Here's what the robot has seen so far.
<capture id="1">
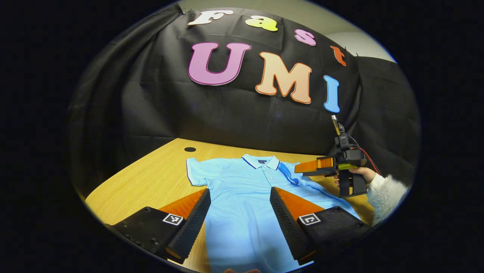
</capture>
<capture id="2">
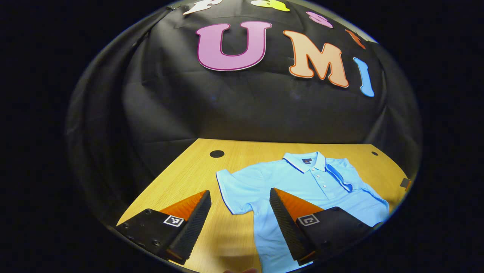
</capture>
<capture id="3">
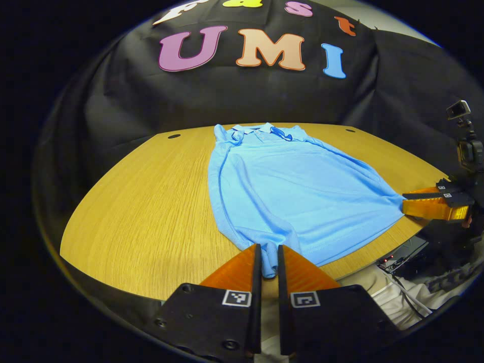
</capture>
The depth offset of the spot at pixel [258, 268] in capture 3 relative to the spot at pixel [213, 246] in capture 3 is -2.4 in.
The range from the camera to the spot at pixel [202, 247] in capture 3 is 6.4 in.
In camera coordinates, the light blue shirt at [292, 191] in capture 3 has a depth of 9.2 in.
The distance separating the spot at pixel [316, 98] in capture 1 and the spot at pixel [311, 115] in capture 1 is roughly 4.6 in.
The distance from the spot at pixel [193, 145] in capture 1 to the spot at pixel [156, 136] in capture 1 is 9.7 in.
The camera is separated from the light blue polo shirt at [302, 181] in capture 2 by 10.7 in.
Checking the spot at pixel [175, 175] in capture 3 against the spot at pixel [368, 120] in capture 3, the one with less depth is the spot at pixel [175, 175] in capture 3.
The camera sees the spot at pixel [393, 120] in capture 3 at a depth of 19.1 in.
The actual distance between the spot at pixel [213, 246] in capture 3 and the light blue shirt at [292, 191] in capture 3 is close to 5.7 in.
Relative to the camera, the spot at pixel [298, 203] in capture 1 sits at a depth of 3.8 in.
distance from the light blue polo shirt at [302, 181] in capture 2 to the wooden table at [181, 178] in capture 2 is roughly 12.6 in
